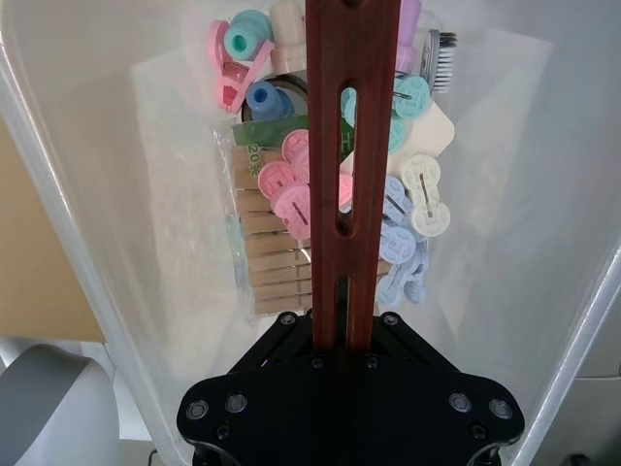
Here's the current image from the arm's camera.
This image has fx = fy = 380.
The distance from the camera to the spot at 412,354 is 0.133 m.
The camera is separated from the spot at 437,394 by 0.110 m.
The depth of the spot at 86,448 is 0.476 m.
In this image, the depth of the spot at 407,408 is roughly 0.106 m.
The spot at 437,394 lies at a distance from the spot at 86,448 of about 0.534 m.
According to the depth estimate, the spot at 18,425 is 0.400 m from the camera.
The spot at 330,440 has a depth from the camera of 0.098 m.
